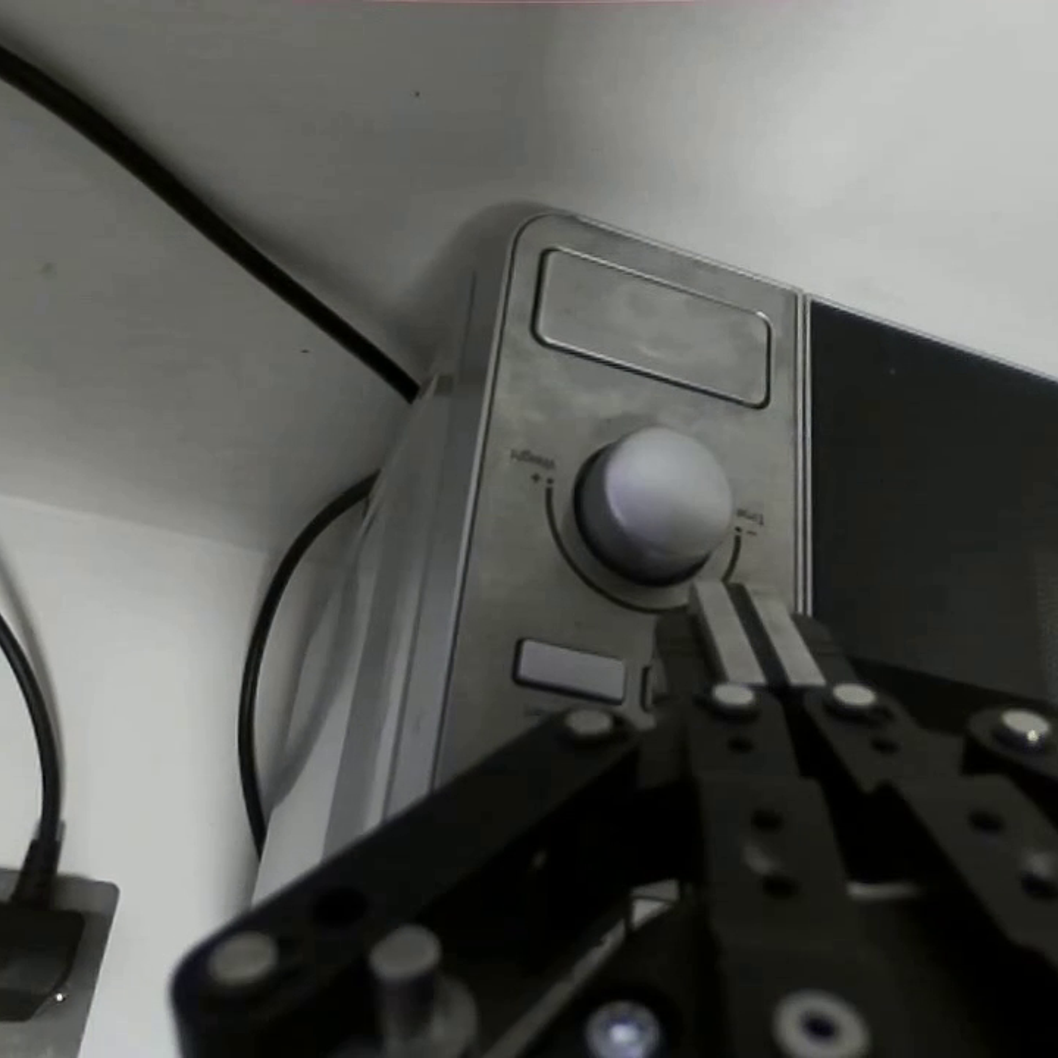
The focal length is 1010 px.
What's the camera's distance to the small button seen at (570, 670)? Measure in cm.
roughly 19.4 centimeters
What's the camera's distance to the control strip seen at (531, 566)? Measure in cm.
roughly 20.1 centimeters
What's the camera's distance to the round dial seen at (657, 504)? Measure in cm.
roughly 20.3 centimeters
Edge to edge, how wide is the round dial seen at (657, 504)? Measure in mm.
roughly 33 millimeters
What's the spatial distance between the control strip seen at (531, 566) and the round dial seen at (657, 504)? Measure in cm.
roughly 2.8 centimeters
